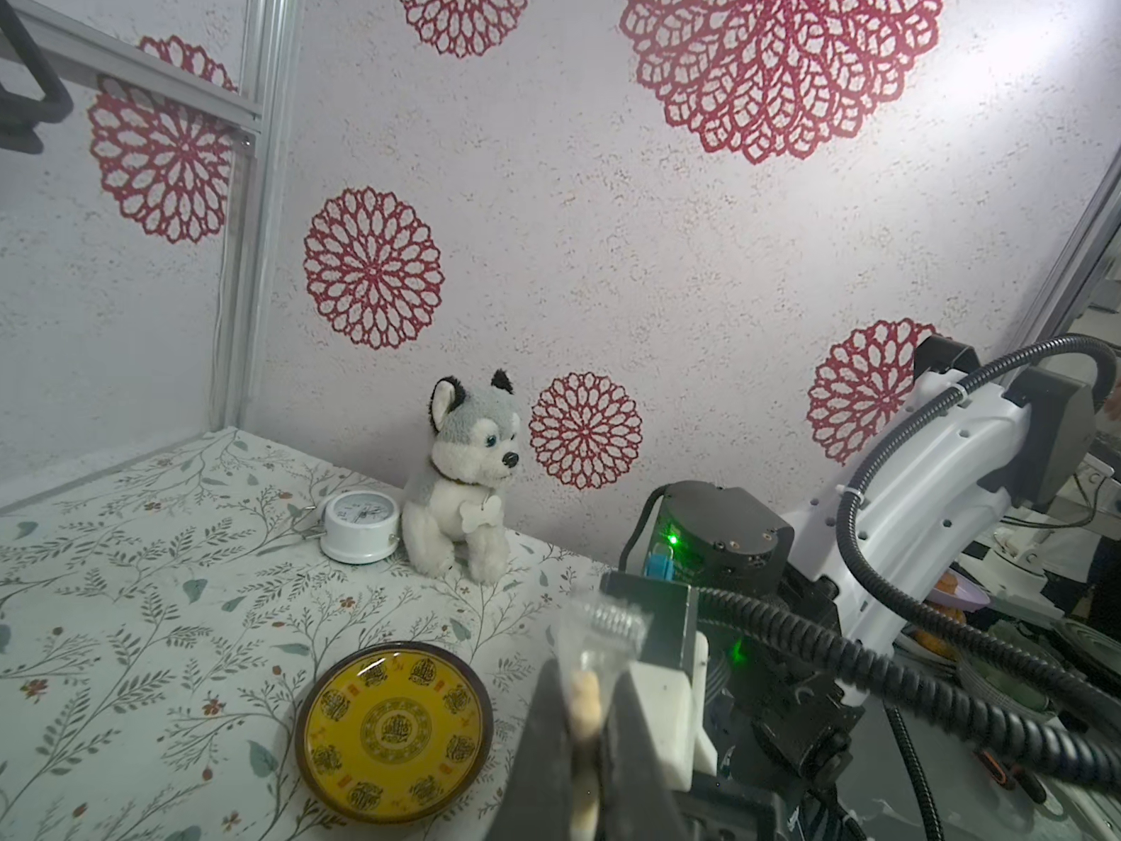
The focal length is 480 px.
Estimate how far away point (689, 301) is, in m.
0.65
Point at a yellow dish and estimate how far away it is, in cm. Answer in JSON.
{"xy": [392, 726], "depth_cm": 40.0}
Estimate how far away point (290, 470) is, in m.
0.68
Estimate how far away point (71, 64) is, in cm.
44.2
